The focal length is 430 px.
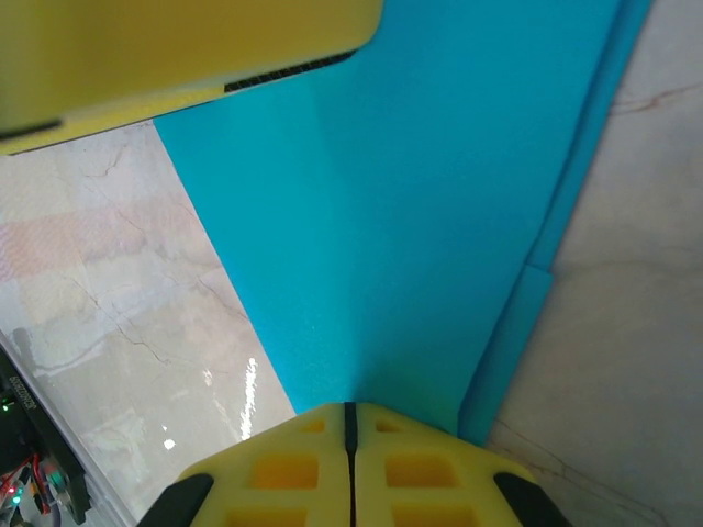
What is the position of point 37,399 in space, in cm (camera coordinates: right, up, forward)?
(-25.2, -10.9, 34.9)

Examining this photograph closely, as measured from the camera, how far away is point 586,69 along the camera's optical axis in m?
0.049

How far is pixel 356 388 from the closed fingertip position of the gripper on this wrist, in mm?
10

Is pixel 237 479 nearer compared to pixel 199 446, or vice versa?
pixel 237 479

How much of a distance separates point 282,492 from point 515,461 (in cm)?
3.9

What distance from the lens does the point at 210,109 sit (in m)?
0.094

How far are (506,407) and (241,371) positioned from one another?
0.077m

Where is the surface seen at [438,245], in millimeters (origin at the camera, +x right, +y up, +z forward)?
(15, 3, 68)

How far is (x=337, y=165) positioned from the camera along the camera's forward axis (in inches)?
3.02

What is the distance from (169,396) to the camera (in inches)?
6.41

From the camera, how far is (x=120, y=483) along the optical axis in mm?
253

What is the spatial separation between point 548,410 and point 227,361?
0.292ft

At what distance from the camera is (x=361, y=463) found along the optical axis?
6.5 centimetres

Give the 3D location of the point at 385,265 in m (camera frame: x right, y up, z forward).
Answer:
(0.007, 0.000, 0.076)

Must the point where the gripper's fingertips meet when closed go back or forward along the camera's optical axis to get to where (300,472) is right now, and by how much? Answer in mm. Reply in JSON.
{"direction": "back", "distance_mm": 23}

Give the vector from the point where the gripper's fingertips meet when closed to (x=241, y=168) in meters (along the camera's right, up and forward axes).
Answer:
(-0.024, 0.056, 0.001)

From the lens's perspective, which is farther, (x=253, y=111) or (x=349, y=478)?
(x=253, y=111)

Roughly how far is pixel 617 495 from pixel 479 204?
0.047 metres

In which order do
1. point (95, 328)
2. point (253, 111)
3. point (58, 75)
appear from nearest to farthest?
point (58, 75) < point (253, 111) < point (95, 328)

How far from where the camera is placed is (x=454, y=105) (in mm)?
60

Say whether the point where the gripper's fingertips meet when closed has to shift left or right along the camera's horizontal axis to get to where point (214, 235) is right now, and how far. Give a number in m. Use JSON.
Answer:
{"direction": "left", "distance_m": 0.035}

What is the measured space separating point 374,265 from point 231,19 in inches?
2.00

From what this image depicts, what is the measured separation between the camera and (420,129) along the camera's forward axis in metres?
0.064

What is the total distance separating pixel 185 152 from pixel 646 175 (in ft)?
0.312

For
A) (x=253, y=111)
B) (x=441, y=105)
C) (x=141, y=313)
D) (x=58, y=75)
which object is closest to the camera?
(x=58, y=75)

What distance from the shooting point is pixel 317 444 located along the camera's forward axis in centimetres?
7.2
